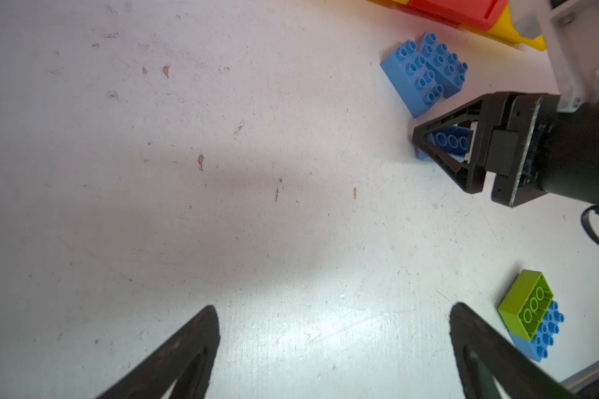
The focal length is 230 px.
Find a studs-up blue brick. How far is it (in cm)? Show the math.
Pixel: (410, 75)
Endpoints: (395, 49), (431, 106)
Size in the image = √((431 - 395)² + (106 - 49)²) = 67 px
Real size ≈ 6.1 cm
Distance from the camera = focal length · real size / size in the image = 230 · 6.1 / 67 = 20.9 cm
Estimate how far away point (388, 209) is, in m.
0.22
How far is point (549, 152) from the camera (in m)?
0.15
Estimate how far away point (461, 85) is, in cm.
25.3
